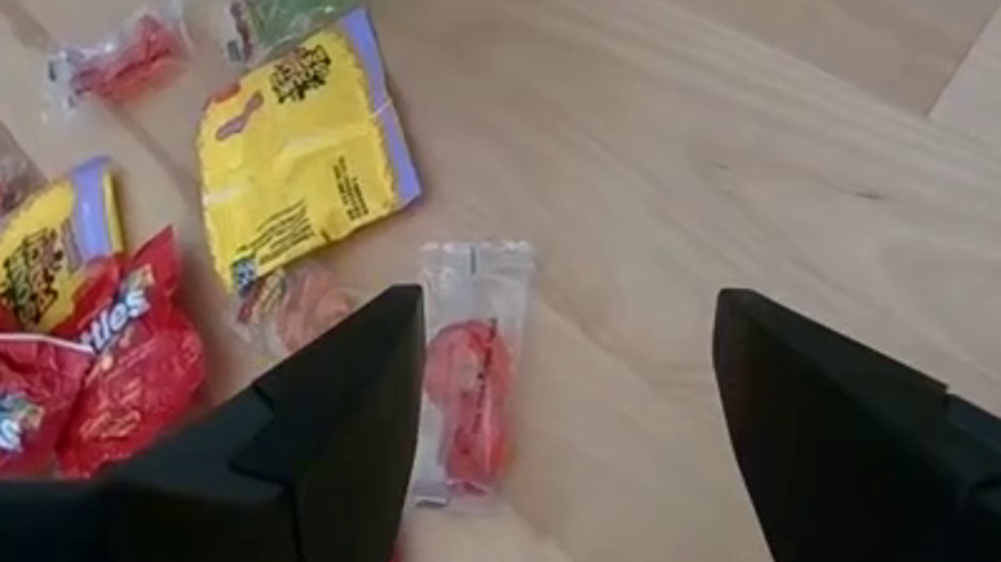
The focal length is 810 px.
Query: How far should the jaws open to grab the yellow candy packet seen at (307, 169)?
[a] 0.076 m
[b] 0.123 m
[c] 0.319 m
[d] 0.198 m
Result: [a] 0.076 m
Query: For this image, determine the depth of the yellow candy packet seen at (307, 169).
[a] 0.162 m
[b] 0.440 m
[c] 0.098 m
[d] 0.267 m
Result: [d] 0.267 m
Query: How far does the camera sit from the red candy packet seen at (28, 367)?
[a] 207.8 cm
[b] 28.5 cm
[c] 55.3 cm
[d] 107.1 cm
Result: [b] 28.5 cm
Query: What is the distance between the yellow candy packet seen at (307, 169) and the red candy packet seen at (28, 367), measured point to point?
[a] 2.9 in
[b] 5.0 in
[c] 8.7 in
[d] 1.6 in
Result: [b] 5.0 in
